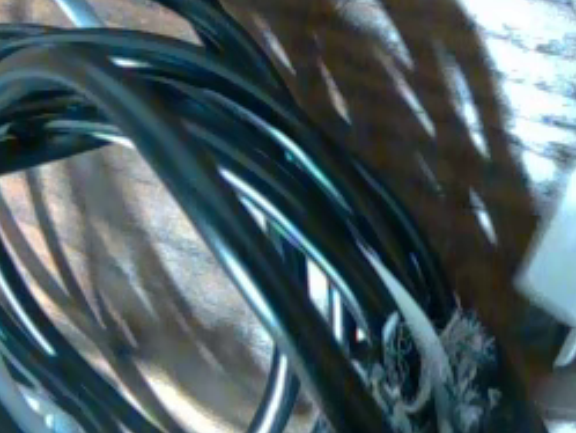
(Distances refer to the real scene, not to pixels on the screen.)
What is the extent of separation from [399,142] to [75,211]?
6.1cm

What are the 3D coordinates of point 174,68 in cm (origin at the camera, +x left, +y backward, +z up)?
(1.2, -8.6, 1.7)

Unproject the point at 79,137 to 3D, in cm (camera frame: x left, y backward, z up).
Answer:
(2.5, -9.7, 1.0)

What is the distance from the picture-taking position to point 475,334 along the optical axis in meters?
0.09

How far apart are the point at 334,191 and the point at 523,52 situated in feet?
0.09

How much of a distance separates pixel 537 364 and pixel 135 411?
0.225 ft

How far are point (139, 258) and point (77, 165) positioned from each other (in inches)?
0.68

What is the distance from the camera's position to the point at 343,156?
88mm

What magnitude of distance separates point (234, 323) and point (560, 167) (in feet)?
0.19

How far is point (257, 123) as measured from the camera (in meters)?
0.09

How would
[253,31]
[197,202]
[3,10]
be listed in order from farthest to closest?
1. [3,10]
2. [253,31]
3. [197,202]

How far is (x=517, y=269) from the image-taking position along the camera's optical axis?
0.284 feet

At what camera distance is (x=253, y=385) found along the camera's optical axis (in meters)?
0.12

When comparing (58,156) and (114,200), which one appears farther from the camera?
(114,200)

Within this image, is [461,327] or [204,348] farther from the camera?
[204,348]

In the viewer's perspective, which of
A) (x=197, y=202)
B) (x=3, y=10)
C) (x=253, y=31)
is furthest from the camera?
(x=3, y=10)

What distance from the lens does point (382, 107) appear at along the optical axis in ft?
0.29

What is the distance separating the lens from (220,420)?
0.414 ft

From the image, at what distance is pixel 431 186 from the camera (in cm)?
8.9

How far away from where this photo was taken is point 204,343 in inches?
4.81

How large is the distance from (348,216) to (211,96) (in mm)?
20

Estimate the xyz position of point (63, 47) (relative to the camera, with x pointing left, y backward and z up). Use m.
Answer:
(0.023, -0.081, 0.018)

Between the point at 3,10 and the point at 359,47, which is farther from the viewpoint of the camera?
the point at 3,10
